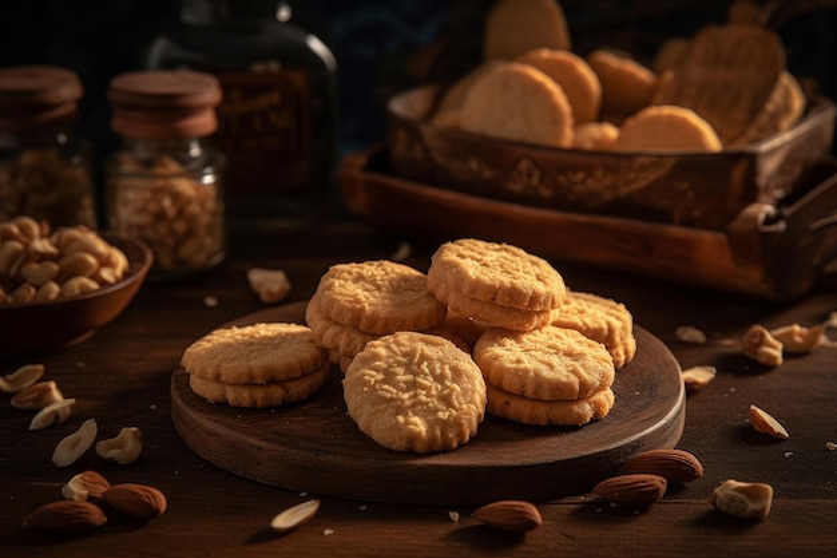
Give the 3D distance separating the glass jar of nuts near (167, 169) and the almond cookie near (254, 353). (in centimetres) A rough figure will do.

Close to 17 centimetres.

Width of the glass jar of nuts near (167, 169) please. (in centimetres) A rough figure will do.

Close to 5 centimetres.

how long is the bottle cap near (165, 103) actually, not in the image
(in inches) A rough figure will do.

Estimated 2 inches.

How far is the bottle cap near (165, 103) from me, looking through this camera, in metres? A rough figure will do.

Roughly 0.76 metres.

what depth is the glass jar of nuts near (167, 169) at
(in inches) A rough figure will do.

Maybe 31 inches.

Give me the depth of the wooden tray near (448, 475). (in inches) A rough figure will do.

Looks like 23 inches.

